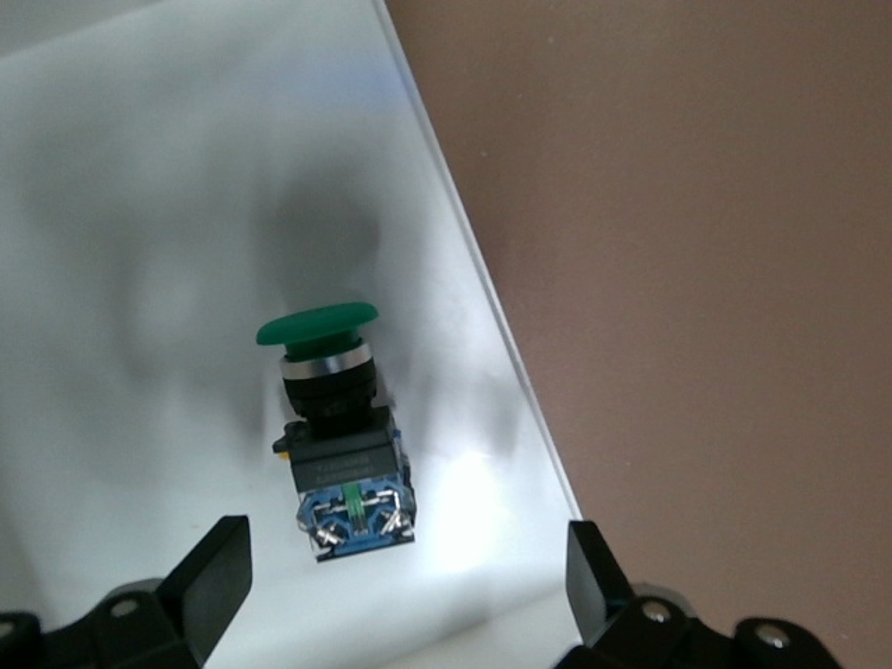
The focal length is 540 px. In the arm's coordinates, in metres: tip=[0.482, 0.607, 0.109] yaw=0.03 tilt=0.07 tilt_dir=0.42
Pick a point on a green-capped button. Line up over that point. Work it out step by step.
Green-capped button: pixel (331, 427)
Where the gripper would land: (412, 463)
Offset right in the picture ≈ -0.031 m
Offset up in the picture ≈ 0.021 m
Picture right, in the arm's axes = (cos(yaw), sin(yaw)) = (cos(0.03), sin(0.03)) = (1.000, 0.030)
Picture up, in the arm's axes = (-sin(yaw), cos(yaw)) = (-0.030, 1.000)
Move = offset right · picture right + offset up · picture up = -0.031 · (1.000, 0.030) + 0.021 · (-0.030, 1.000) = (-0.032, 0.020) m
Goal = tip + move = (0.482, 0.607) + (-0.032, 0.020) = (0.450, 0.627) m
Length of the move = √((-0.032)² + 0.020²) = 0.038 m
Lined up to begin with (within 0.02 m)? 0.038 ≥ 0.02, so no
